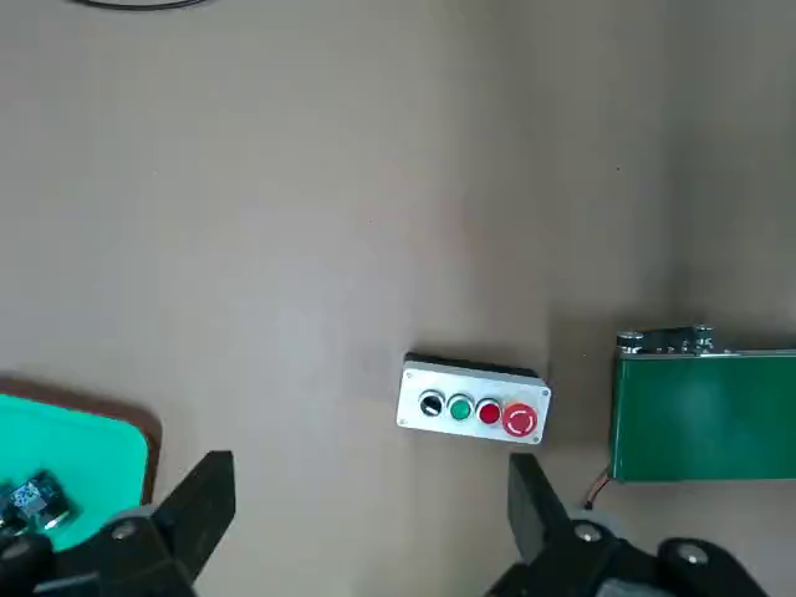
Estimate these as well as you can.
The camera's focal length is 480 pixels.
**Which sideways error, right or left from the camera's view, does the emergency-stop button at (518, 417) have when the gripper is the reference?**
right

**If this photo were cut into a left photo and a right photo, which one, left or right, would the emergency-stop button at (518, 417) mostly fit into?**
right

